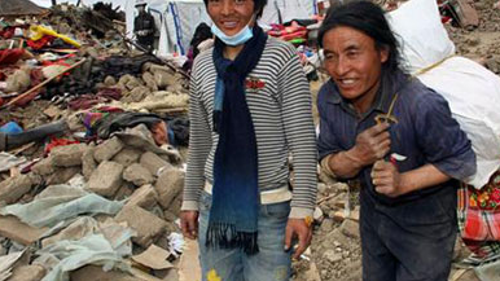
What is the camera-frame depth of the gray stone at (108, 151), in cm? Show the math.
Edges: (94, 158), (120, 140)
Real size across the view ≈ 31.6 cm
Size in the image = √((120 − 94)² + (158 − 140)²) = 32 px
Focal length ≈ 440 px
Distance from the camera = focal length × real size / size in the image = 440 × 31.6 / 32 = 434.5 cm
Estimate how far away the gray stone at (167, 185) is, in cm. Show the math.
Edges: (167, 167), (167, 208)
Real size across the view ≈ 37.4 cm
Size in the image = 208 − 167 = 41 px
Distance from the camera = focal length × real size / size in the image = 440 × 37.4 / 41 = 401.4 cm
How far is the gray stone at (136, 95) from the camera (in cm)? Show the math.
Edges: (128, 102), (146, 87)
Real size across the view ≈ 38.8 cm
Size in the image = √((146 − 128)² + (102 − 87)²) = 23 px
Distance from the camera = focal length × real size / size in the image = 440 × 38.8 / 23 = 742.3 cm
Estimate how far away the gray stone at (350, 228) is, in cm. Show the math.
Edges: (349, 218), (349, 237)
Real size across the view ≈ 15.3 cm
Size in the image = 237 − 218 = 19 px
Distance from the camera = focal length × real size / size in the image = 440 × 15.3 / 19 = 354.3 cm
